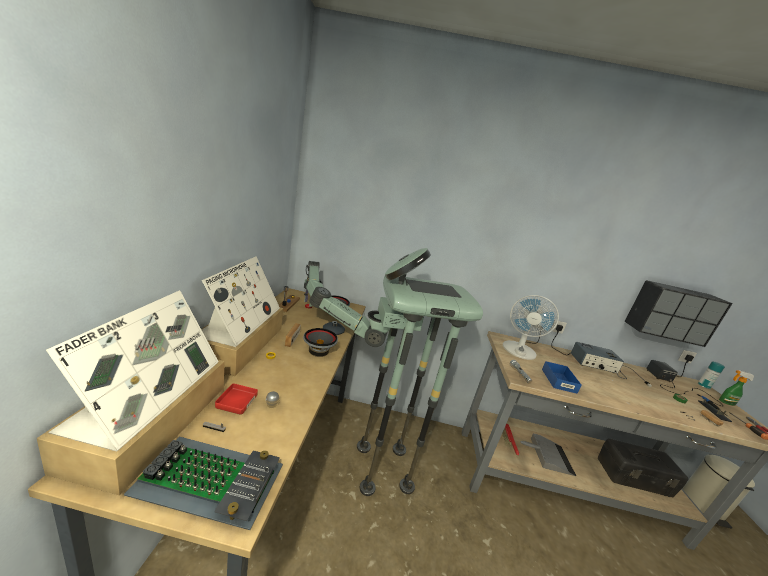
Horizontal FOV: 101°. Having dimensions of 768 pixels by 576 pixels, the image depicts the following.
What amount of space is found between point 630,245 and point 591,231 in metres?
0.256

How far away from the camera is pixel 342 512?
68.43 inches

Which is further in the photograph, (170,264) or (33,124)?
(170,264)

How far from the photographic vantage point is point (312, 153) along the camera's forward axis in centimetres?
200.9

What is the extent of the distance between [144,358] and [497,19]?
2024mm

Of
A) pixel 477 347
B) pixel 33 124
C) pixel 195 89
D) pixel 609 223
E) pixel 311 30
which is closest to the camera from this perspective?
pixel 33 124

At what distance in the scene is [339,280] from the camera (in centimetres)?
226.4

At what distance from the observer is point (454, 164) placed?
192.9 centimetres

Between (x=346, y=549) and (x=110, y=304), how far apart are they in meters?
1.546

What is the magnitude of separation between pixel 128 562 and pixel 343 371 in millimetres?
1441

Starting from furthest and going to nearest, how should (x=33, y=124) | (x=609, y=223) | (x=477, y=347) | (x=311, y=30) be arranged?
(x=477, y=347), (x=609, y=223), (x=311, y=30), (x=33, y=124)

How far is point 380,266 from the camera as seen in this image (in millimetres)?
2193

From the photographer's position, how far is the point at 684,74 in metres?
1.639

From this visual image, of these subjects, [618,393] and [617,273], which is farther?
[617,273]

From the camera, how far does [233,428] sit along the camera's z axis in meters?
1.096

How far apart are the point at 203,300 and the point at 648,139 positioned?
2.468m

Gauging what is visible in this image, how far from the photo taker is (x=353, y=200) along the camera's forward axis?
2.072 m

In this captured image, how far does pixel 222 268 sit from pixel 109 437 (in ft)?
2.650

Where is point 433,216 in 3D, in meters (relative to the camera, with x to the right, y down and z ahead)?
(0.321, -0.464, 2.042)

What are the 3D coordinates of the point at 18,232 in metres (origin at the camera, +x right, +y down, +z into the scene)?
(-0.778, -0.118, 0.670)

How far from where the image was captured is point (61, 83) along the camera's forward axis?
685mm

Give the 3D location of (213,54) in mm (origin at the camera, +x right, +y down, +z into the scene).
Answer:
(-595, -815, 1098)

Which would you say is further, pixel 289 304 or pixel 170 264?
pixel 289 304
